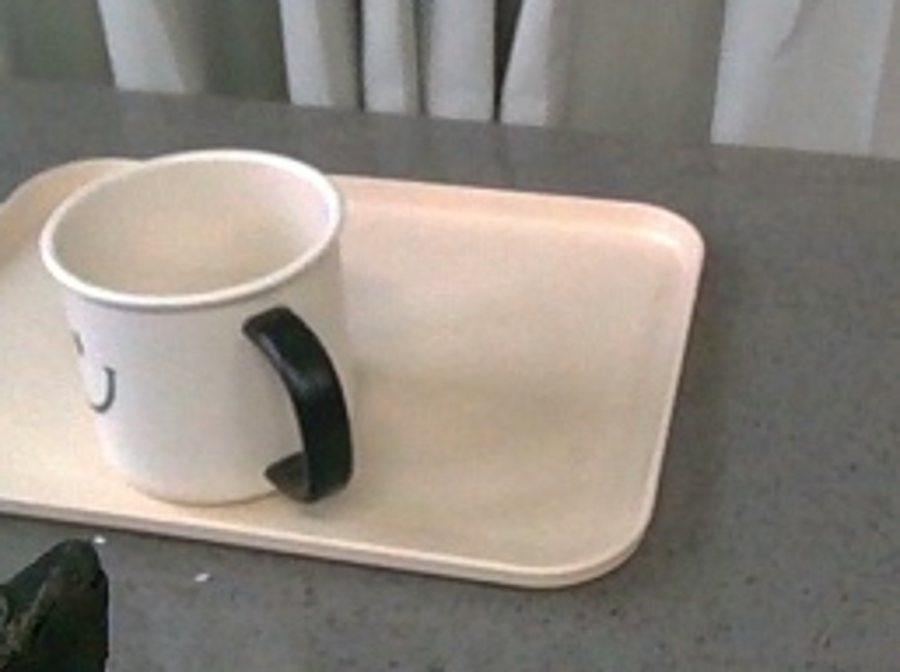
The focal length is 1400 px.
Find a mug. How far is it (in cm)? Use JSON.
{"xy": [194, 260], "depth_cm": 47.4}
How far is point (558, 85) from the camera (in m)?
0.675
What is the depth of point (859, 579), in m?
0.427
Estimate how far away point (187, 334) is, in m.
0.412
